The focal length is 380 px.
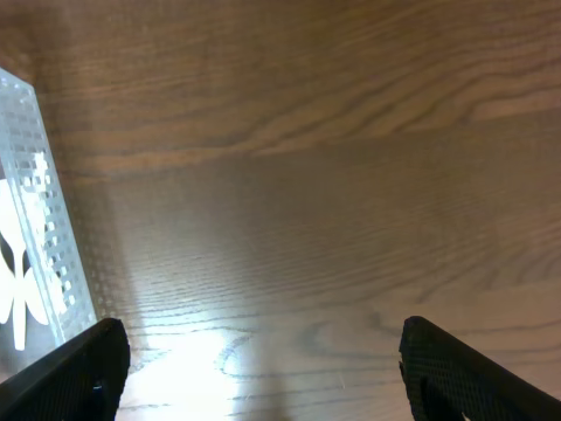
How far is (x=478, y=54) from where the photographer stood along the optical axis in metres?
0.386

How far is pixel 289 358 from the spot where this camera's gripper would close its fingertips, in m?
0.330

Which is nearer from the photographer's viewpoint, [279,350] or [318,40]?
[318,40]

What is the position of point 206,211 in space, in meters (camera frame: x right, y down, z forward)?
(-0.074, 0.001, 0.373)

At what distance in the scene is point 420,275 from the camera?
406 millimetres

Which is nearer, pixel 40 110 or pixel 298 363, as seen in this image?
pixel 40 110

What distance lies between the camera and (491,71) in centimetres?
38.9

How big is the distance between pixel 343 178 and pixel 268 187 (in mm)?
76

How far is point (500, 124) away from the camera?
397 mm

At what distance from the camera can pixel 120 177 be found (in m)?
0.359

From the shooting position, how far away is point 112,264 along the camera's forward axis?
0.368m

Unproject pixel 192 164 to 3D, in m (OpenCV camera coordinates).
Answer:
(-0.087, -0.045, 0.366)

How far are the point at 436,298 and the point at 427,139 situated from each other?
0.548 ft

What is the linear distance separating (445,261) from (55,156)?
407 millimetres

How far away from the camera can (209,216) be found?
37.4 centimetres

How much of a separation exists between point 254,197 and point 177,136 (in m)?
0.095

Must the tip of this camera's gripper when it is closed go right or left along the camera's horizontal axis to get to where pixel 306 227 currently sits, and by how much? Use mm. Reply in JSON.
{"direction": "right", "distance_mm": 32}

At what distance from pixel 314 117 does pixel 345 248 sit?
135 mm

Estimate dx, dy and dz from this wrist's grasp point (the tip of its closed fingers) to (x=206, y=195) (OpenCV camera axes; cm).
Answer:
(-6.7, -4.9, 27.6)

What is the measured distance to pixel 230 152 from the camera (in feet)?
1.210

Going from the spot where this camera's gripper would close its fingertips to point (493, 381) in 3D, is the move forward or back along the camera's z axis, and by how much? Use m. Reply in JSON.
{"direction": "back", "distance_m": 0.031}

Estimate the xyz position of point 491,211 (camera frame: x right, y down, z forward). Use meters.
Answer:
(0.219, 0.001, 0.407)

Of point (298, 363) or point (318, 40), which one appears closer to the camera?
point (318, 40)

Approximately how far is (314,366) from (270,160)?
0.727ft

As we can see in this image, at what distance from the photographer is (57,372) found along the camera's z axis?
63 millimetres
